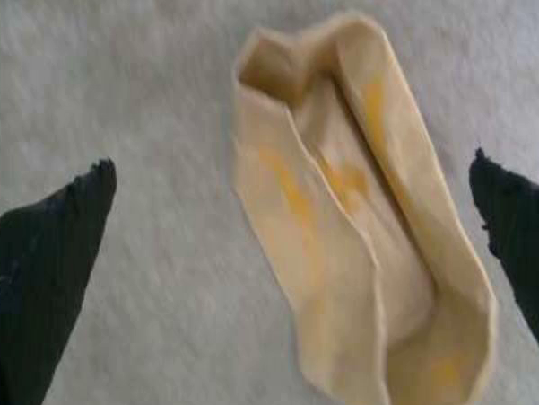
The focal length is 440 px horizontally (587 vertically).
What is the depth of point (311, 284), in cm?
26.4
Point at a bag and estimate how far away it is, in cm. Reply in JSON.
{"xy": [374, 333], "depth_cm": 22.4}
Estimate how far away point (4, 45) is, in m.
0.325
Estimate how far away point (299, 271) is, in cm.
27.1
